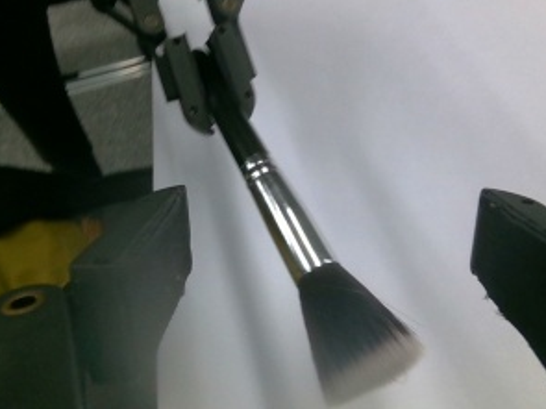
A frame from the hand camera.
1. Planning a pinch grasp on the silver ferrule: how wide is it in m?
0.010 meters
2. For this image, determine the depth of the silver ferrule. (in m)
0.109 meters
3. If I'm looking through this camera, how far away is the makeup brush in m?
0.092 meters
